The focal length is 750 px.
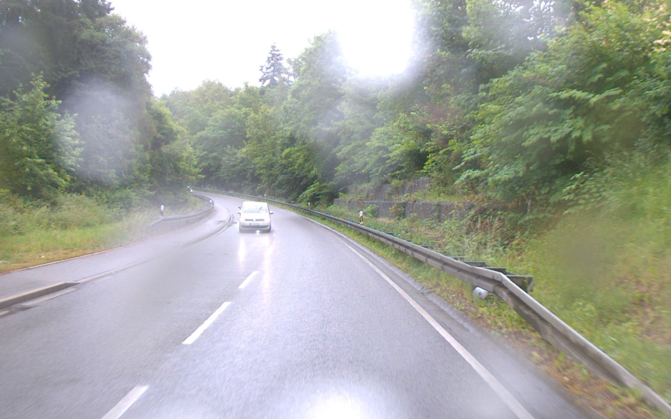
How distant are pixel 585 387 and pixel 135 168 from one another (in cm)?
5170

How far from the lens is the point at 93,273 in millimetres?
17193

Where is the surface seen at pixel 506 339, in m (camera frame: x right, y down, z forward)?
(1.98, 1.43, 8.56)

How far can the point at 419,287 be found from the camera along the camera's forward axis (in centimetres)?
1488

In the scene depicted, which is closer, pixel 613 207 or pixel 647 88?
pixel 613 207

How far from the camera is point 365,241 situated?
31548 millimetres

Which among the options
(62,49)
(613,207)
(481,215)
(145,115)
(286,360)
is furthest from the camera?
(145,115)

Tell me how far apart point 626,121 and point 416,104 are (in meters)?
21.0

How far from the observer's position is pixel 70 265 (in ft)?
59.3

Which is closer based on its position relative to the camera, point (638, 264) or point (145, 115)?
point (638, 264)

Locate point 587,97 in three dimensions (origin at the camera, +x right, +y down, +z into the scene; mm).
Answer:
(5220, -2217, 15276)

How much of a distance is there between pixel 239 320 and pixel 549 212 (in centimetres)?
834

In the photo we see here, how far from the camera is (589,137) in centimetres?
1466

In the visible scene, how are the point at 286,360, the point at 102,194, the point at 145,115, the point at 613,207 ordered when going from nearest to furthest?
the point at 286,360
the point at 613,207
the point at 102,194
the point at 145,115

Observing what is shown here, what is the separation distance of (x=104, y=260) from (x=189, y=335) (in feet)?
40.8

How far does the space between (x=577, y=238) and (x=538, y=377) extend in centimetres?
729

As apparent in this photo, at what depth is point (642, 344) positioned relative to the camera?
7229 millimetres

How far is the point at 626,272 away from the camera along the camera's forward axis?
10.5m

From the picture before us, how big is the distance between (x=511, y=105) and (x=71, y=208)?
2471 cm

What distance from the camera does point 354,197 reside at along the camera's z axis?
52965mm

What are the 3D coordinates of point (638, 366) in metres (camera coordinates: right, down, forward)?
(2.63, 1.30, 6.40)

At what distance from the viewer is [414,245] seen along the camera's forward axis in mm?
17658

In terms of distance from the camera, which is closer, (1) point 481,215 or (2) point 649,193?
(2) point 649,193
